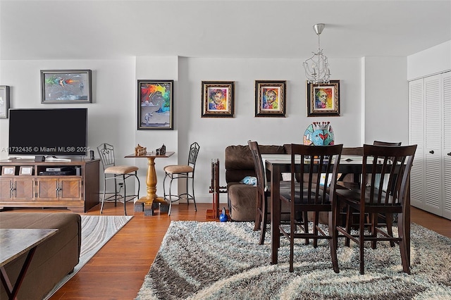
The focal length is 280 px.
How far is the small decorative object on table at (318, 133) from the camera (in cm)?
268.6
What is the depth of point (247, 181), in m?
3.883
